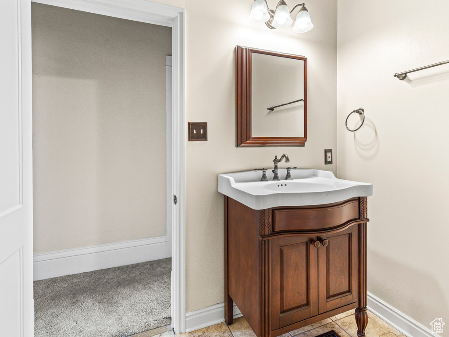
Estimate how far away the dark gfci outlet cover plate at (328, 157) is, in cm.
191.0
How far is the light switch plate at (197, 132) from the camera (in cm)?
148.3
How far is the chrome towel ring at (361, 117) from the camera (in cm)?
172.2
